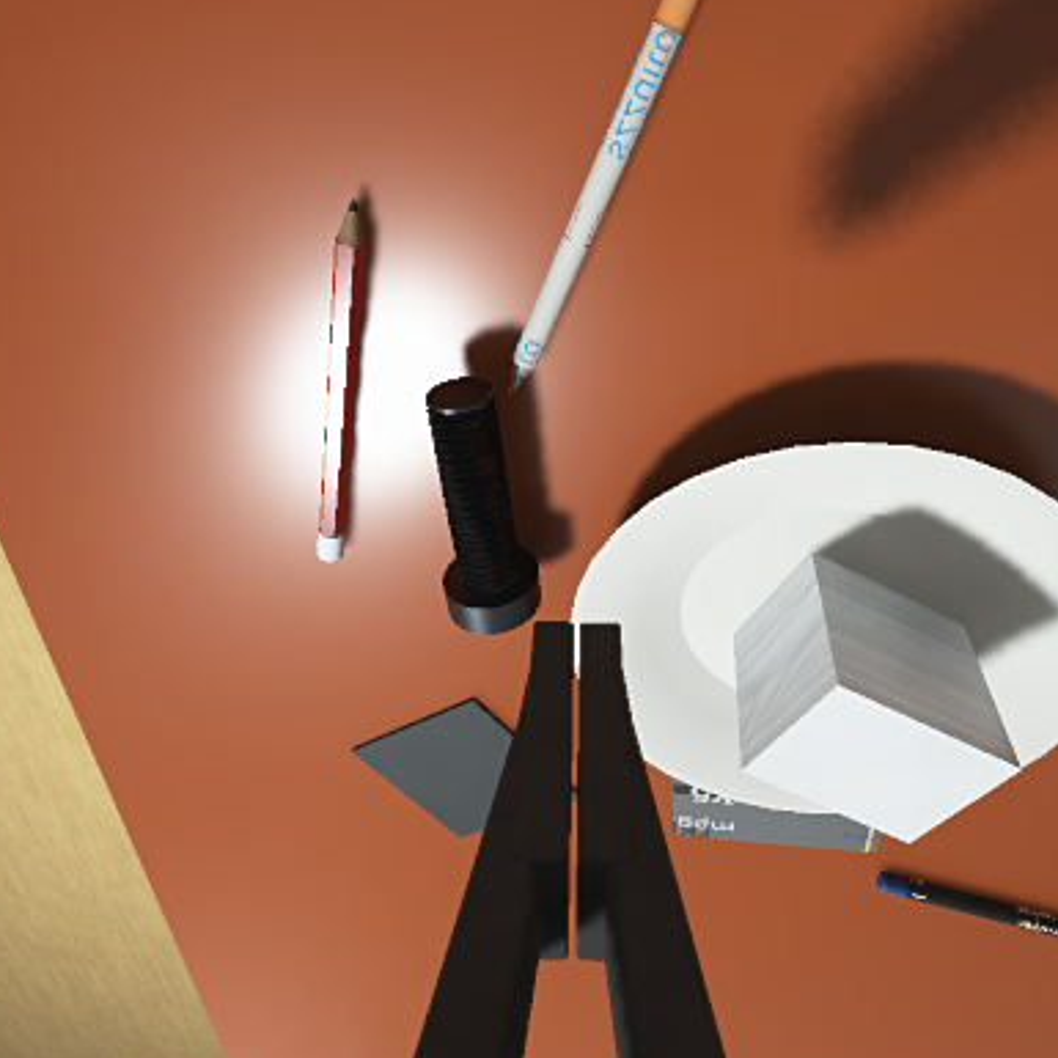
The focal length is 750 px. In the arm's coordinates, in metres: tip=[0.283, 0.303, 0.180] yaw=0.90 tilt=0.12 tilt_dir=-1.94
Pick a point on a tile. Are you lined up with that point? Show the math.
Tile: at (446, 762)
Where the gripper would land: (621, 393)
Offset right in the picture: about -0.069 m
Offset up in the picture: about -0.186 m
Picture right, in the arm's axes = (cos(yaw), sin(yaw)) = (cos(0.90), sin(0.90)) = (0.622, 0.783)
Picture up, in the arm's axes = (-sin(yaw), cos(yaw)) = (-0.783, 0.622)
Move = offset right * picture right + offset up * picture up = -0.069 * (0.622, 0.783) + (-0.186) * (-0.783, 0.622) = (0.103, -0.170) m
Goal = tip + move = (0.283, 0.303) + (0.103, -0.170) = (0.386, 0.133) m
Distance to move = sqrt(0.103^2 + (-0.170)^2) = 0.199 m
Lined up (within 0.02 m)? 0.199 >= 0.02, so no
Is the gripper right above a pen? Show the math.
Pen: at (608, 163)
Where the gripper would land: (621, 393)
Offset right in the picture: about -0.005 m
Offset up in the picture: about 0.066 m
Picture right, in the arm's axes = (cos(yaw), sin(yaw)) = (cos(0.90), sin(0.90)) = (0.622, 0.783)
Picture up, in the arm's axes = (-sin(yaw), cos(yaw)) = (-0.783, 0.622)
Move = offset right * picture right + offset up * picture up = -0.005 * (0.622, 0.783) + 0.066 * (-0.783, 0.622) = (-0.055, 0.037) m
Goal = tip + move = (0.283, 0.303) + (-0.055, 0.037) = (0.228, 0.340) m
Distance to move = sqrt((-0.055)^2 + 0.037^2) = 0.066 m
Lined up (within 0.02 m)? 0.066 >= 0.02, so no
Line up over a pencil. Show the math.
Pencil: at (342, 380)
Where the gripper would land: (621, 393)
Offset right in the picture: about -0.082 m
Offset up in the picture: about 0.003 m
Picture right, in the arm's axes = (cos(yaw), sin(yaw)) = (cos(0.90), sin(0.90)) = (0.622, 0.783)
Picture up, in the arm's axes = (-sin(yaw), cos(yaw)) = (-0.783, 0.622)
Move = offset right * picture right + offset up * picture up = -0.082 * (0.622, 0.783) + 0.003 * (-0.783, 0.622) = (-0.053, -0.062) m
Goal = tip + move = (0.283, 0.303) + (-0.053, -0.062) = (0.230, 0.241) m
Distance to move = sqrt((-0.053)^2 + (-0.062)^2) = 0.082 m
Already lined up (within 0.02 m)? 0.082 >= 0.02, so no
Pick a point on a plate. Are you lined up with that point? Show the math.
Plate: at (878, 531)
Where the gripper would land: (621, 393)
Offset right in the picture: about 0.079 m
Offset up in the picture: about -0.039 m
Picture right, in the arm's axes = (cos(yaw), sin(yaw)) = (cos(0.90), sin(0.90)) = (0.622, 0.783)
Picture up, in the arm's axes = (-sin(yaw), cos(yaw)) = (-0.783, 0.622)
Move = offset right * picture right + offset up * picture up = 0.079 * (0.622, 0.783) + (-0.039) * (-0.783, 0.622) = (0.080, 0.038) m
Goal = tip + move = (0.283, 0.303) + (0.080, 0.038) = (0.363, 0.341) m
Distance to move = sqrt(0.080^2 + 0.038^2) = 0.089 m
Lined up (within 0.02 m)? 0.089 >= 0.02, so no
